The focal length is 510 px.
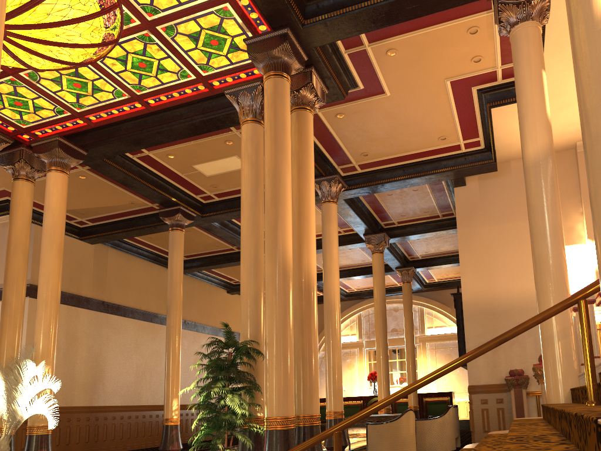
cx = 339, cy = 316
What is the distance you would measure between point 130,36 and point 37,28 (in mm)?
1261

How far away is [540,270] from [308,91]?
4.32 metres

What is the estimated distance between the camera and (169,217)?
12.2 m

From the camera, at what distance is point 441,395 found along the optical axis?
1921cm

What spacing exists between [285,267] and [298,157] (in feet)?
6.60

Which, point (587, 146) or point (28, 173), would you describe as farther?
point (28, 173)

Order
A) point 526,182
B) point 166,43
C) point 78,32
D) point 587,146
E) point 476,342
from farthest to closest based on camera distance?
point 476,342 > point 166,43 > point 78,32 > point 526,182 > point 587,146

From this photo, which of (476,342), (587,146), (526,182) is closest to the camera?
(587,146)

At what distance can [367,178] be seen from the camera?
1157cm

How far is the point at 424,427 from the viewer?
33.9 feet

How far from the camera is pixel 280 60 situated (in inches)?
267

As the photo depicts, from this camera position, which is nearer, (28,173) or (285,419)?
(285,419)

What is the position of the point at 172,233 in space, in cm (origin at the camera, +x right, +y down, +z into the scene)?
(-405, -199, 1223)

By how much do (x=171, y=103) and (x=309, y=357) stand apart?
201 inches

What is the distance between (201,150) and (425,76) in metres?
4.65

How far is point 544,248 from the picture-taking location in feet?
18.3

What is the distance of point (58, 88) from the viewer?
813cm

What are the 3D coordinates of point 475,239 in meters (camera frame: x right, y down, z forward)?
(3.02, -1.73, 11.52)

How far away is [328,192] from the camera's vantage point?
11.0 m

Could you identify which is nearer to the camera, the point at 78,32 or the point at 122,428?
the point at 78,32

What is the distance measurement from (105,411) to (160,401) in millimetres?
2405

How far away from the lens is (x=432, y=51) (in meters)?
7.67

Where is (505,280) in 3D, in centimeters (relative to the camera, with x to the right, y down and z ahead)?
(360, -78, 1116)
